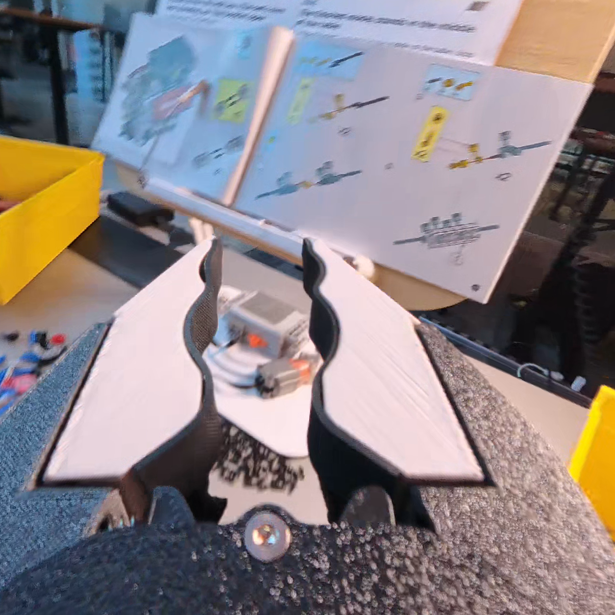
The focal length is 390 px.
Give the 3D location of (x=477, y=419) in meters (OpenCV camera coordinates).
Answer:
(0.030, 0.020, 0.077)

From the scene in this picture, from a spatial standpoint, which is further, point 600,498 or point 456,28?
point 600,498

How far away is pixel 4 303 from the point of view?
38.6cm

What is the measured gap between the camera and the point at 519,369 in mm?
1547

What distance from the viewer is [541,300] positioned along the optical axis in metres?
1.87

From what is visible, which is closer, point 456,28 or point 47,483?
point 47,483

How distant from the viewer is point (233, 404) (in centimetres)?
34.4

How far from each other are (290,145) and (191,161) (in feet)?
0.27

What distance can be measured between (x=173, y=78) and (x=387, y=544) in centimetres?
35.3

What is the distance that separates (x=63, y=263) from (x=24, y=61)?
14.924 feet

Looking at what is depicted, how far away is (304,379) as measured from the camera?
0.37 meters

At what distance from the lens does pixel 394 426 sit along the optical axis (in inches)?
2.93

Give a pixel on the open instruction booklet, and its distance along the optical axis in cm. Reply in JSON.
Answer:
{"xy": [356, 139], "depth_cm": 25.7}

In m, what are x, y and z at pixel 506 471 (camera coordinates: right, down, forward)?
(0.032, 0.026, 0.069)

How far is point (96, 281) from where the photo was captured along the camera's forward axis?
45.9 centimetres

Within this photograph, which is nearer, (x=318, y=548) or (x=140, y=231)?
(x=318, y=548)

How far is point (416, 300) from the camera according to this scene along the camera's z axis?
256mm

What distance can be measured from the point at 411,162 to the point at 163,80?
21.8 centimetres
